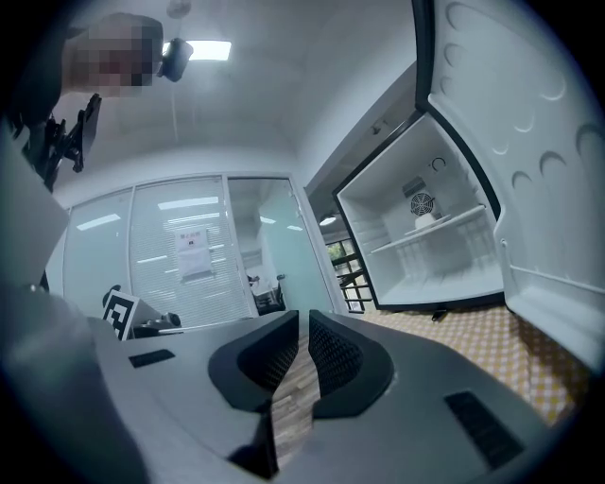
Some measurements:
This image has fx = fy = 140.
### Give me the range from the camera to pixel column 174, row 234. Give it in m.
1.1 metres.

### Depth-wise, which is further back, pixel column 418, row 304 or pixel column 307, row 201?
Pixel column 307, row 201.

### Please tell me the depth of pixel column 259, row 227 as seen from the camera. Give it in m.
1.9 metres.

